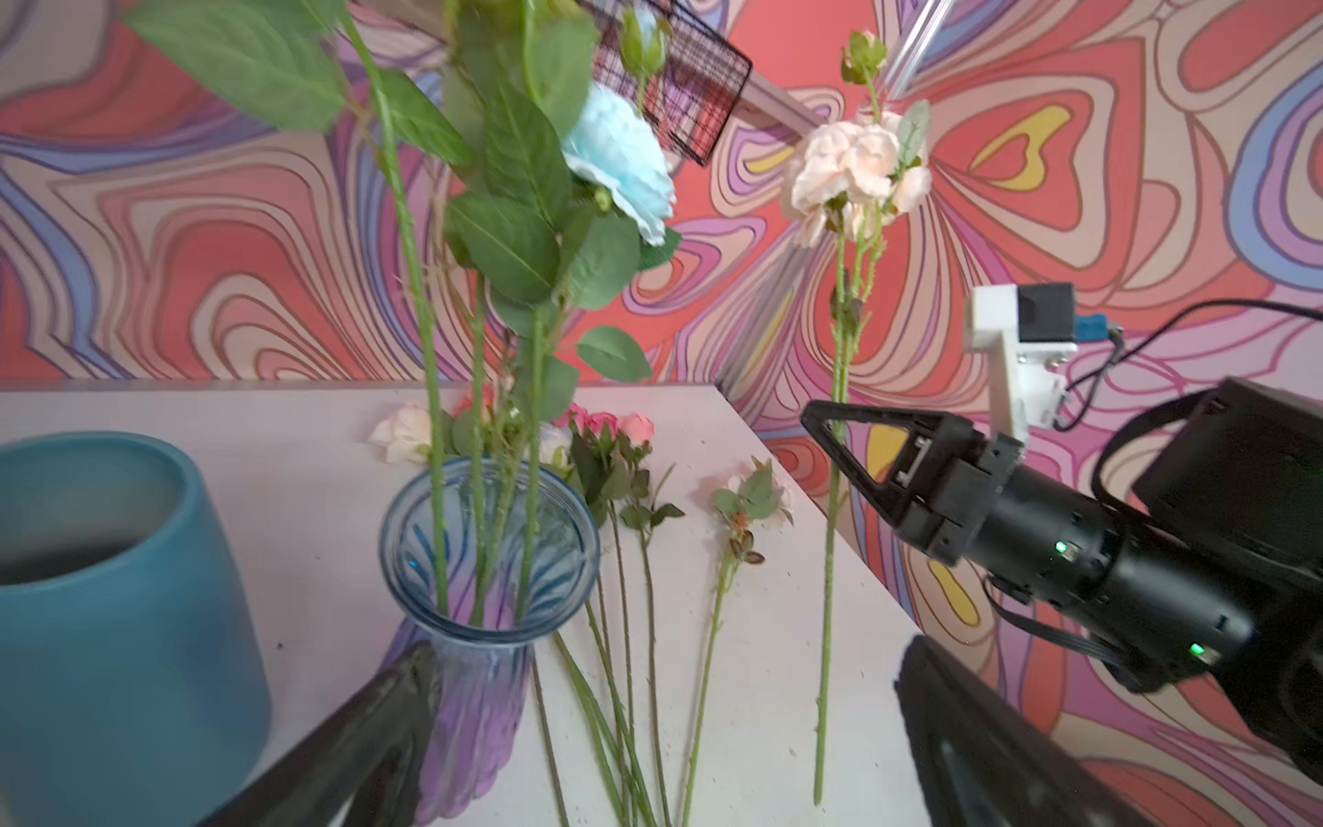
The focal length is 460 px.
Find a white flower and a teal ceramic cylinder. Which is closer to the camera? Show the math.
White flower: at (402, 432), depth: about 47.2 cm
Teal ceramic cylinder: at (135, 699), depth: about 18.4 cm
Depths: 18.4 < 47.2
Answer: teal ceramic cylinder
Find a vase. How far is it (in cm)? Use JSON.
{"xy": [567, 526], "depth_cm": 25.9}
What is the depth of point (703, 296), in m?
0.820
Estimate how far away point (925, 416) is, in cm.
25.3
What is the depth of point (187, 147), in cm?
39.1
